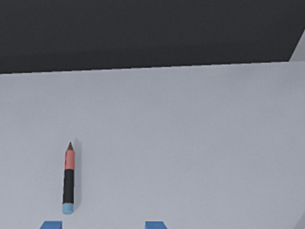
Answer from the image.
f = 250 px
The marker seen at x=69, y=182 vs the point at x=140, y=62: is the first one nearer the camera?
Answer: Yep.
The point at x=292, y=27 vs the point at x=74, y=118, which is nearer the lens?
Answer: The point at x=74, y=118.
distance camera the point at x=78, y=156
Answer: 347mm.
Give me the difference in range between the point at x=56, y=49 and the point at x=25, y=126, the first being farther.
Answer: 263mm.
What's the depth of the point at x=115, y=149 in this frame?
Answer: 354mm.
